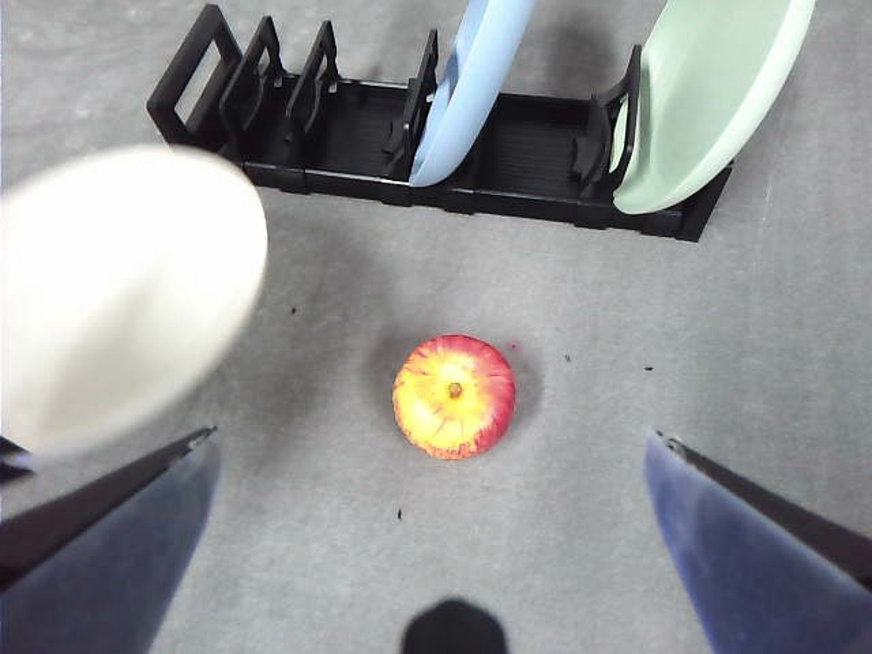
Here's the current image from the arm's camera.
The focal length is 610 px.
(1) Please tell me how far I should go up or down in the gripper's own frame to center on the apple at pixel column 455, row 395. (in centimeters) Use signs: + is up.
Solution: -8.8
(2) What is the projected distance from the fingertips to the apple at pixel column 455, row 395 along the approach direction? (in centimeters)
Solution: 18.8
